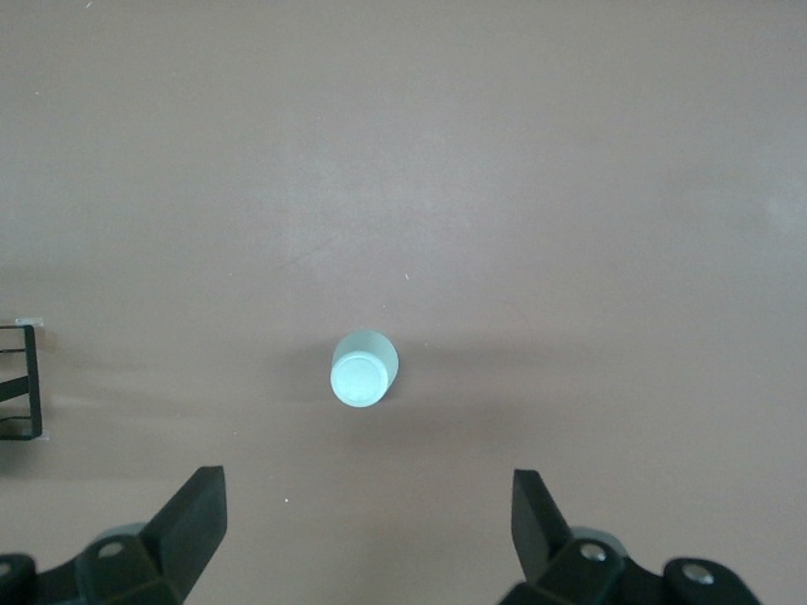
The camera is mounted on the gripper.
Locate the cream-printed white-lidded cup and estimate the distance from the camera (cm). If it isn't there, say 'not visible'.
not visible

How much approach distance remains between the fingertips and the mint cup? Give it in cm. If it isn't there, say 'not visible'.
30.4 centimetres

